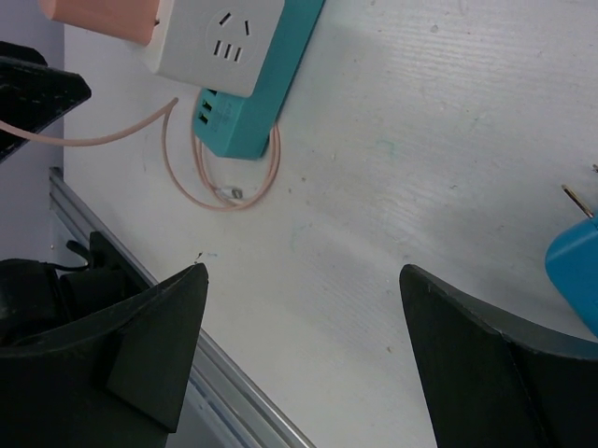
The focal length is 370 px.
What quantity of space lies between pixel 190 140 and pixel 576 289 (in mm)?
307

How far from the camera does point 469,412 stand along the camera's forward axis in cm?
8.8

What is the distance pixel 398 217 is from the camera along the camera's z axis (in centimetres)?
20.9

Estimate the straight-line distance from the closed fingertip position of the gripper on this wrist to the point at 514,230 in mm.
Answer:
102

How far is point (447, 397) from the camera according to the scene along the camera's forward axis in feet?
0.334

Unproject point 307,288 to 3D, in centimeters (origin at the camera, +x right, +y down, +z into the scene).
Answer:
(0.1, 4.2, 26.3)

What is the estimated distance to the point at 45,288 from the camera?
0.367m

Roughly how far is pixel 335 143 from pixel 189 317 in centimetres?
14.6

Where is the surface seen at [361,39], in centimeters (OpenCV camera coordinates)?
(3.1, -11.0, 21.0)

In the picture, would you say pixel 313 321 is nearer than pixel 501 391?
No

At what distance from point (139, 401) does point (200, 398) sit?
322 millimetres

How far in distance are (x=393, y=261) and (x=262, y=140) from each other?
12.4cm

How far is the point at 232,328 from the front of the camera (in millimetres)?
332

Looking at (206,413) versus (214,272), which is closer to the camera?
(214,272)

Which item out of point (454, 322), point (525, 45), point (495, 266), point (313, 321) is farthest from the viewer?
point (313, 321)

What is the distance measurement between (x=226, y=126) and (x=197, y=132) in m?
0.035

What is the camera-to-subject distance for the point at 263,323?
0.302 metres

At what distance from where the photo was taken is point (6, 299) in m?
0.344

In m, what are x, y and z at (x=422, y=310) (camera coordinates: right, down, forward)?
(0.039, 0.027, 0.123)

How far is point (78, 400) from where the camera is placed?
0.221ft

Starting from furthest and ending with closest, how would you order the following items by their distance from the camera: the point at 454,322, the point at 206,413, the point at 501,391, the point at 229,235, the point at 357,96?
the point at 206,413 > the point at 229,235 > the point at 357,96 > the point at 454,322 > the point at 501,391

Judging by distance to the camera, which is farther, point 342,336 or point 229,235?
point 229,235

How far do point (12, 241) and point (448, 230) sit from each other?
2.331 ft

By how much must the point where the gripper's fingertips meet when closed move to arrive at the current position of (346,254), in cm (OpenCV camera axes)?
(2.7, -0.2, 8.8)

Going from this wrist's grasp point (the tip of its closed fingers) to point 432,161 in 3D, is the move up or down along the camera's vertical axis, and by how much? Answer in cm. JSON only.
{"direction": "up", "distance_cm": 5.4}

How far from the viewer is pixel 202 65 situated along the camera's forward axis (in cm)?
19.0

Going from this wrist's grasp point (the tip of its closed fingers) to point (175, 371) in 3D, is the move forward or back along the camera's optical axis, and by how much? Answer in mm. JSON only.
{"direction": "back", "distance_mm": 34}
